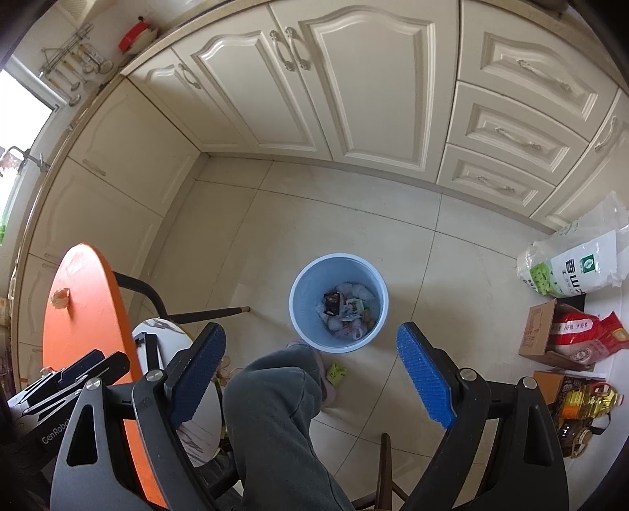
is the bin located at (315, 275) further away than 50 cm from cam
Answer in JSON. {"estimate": true}
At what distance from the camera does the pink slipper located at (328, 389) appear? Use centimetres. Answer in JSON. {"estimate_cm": 71.4}
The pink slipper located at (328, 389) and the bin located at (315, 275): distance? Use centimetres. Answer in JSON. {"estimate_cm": 38.9}
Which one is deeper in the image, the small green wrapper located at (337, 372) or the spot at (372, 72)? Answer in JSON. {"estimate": "small green wrapper located at (337, 372)"}
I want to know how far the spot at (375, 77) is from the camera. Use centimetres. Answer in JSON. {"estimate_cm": 46.3}
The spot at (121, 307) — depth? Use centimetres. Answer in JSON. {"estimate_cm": 20.3}
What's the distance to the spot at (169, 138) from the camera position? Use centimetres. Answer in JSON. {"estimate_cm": 98.9}
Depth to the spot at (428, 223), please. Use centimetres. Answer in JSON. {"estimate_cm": 82.6}
